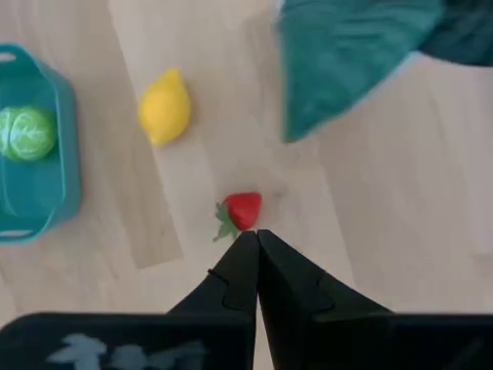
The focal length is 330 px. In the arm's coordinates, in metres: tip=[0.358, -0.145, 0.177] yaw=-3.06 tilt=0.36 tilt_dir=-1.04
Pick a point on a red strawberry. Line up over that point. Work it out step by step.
Red strawberry: at (237, 211)
Spot straight below the gripper: (271, 198)
Error right in the picture ≈ -0.027 m
Error up in the picture ≈ -0.008 m
Picture right, in the arm's axes = (cos(yaw), sin(yaw)) = (cos(-3.06), sin(-3.06)) = (-0.997, -0.082)
Picture up, in the arm's axes = (-sin(yaw), cos(yaw)) = (0.082, -0.997)
Move = error right * picture right + error up * picture up = -0.027 * (-0.997, -0.082) + (-0.008) * (0.082, -0.997) = (0.026, 0.010) m
New position = tip + move = (0.358, -0.145) + (0.026, 0.010) = (0.384, -0.135) m
Distance to move = sqrt(0.026^2 + 0.010^2) = 0.028 m
Lined up before the move (within 0.02 m)? 0.028 >= 0.02, so no
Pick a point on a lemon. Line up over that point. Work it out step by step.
Lemon: at (164, 104)
Spot straight below the gripper: (271, 198)
Error right in the picture ≈ -0.082 m
Error up in the picture ≈ 0.076 m
Picture right, in the arm's axes = (cos(yaw), sin(yaw)) = (cos(-3.06), sin(-3.06)) = (-0.997, -0.082)
Picture up, in the arm's axes = (-sin(yaw), cos(yaw)) = (0.082, -0.997)
Move = error right * picture right + error up * picture up = -0.082 * (-0.997, -0.082) + 0.076 * (0.082, -0.997) = (0.088, -0.069) m
New position = tip + move = (0.358, -0.145) + (0.088, -0.069) = (0.446, -0.214) m
Distance to move = sqrt(0.088^2 + (-0.069)^2) = 0.112 m
Lined up before the move (within 0.02 m)? 0.112 >= 0.02, so no
